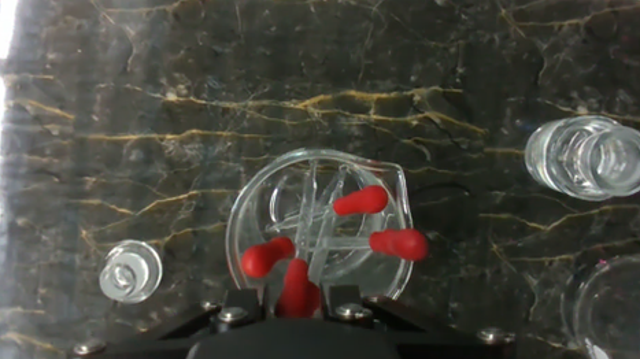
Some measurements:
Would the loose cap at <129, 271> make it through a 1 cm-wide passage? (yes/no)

No.

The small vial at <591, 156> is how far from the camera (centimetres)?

31.3 cm.

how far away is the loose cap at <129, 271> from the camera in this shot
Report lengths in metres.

0.377 m.

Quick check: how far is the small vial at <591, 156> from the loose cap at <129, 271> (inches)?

10.6 in.

